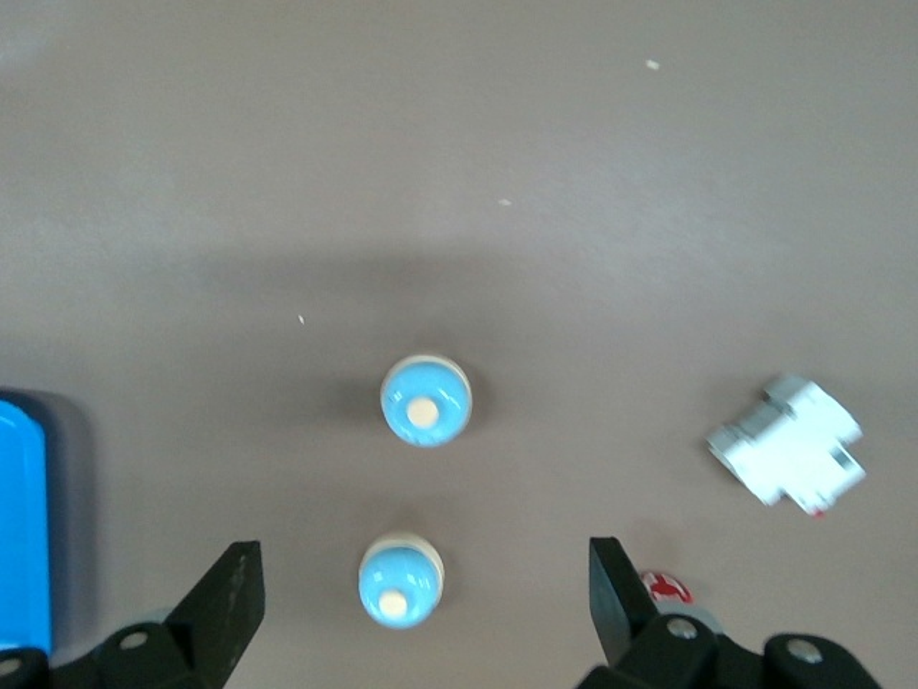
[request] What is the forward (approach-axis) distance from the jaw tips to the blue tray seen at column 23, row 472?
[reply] 27.2cm
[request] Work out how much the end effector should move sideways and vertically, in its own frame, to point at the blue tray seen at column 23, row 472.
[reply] left: 33.7cm, down: 7.3cm
